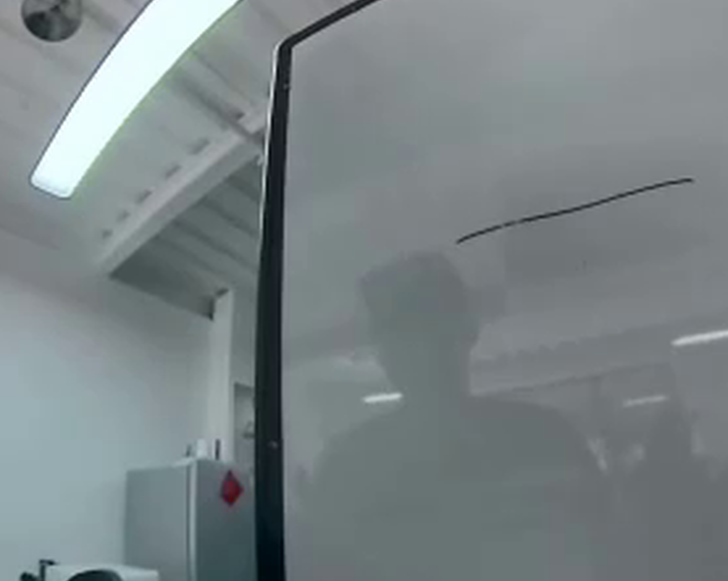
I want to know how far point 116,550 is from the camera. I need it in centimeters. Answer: It's roughly 174.1 centimeters from the lens.
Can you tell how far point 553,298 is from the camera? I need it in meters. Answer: 0.183 meters.
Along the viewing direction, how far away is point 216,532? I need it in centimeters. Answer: Estimated at 172.4 centimeters.
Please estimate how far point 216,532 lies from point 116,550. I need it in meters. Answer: Just about 0.718 meters.
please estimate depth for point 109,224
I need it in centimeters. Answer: Point 109,224 sits about 235.6 centimeters away.
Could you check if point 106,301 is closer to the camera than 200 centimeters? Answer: No.
